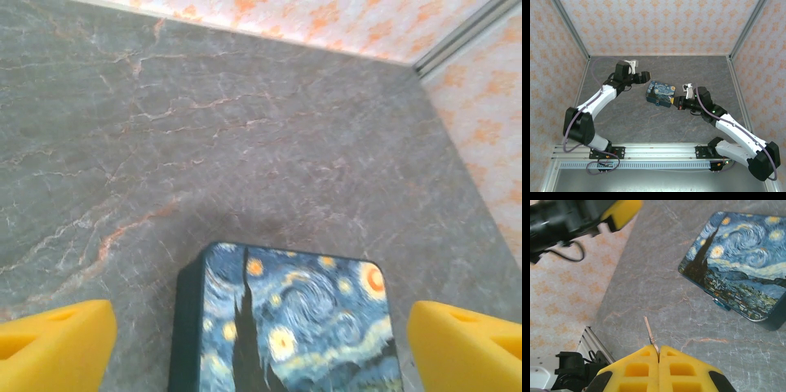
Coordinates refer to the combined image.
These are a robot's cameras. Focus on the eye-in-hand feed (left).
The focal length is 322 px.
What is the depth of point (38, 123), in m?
0.275
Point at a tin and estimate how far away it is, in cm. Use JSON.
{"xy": [327, 297], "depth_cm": 25.4}
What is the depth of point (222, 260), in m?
0.224
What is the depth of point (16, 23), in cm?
30.1
